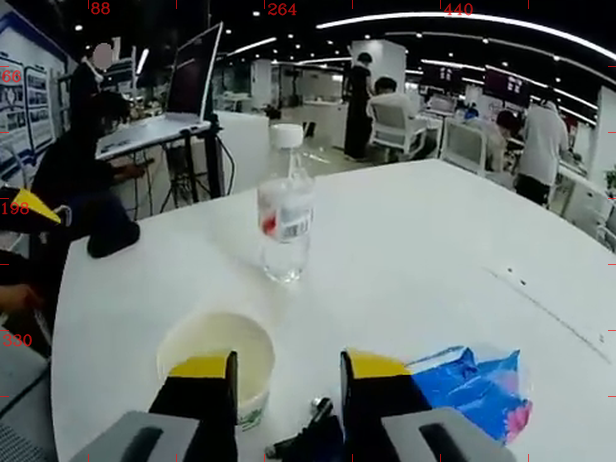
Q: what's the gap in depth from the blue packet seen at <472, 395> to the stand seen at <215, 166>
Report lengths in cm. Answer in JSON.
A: {"value_cm": 65.9}
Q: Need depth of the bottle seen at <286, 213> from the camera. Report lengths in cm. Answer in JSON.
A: {"value_cm": 26.2}
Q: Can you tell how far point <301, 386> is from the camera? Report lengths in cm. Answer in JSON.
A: {"value_cm": 19.8}
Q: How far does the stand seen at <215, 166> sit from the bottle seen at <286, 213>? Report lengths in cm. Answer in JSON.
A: {"value_cm": 60.8}
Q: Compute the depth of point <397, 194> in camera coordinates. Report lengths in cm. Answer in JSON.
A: {"value_cm": 59.6}
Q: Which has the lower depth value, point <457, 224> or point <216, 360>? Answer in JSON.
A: {"value": "point <216, 360>"}
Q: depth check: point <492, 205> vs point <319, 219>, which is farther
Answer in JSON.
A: {"value": "point <492, 205>"}
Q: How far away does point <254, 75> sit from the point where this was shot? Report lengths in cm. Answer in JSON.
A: {"value_cm": 495.7}
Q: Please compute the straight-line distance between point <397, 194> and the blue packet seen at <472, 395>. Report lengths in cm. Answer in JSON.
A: {"value_cm": 52.4}
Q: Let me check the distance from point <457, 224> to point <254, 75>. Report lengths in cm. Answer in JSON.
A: {"value_cm": 575.9}
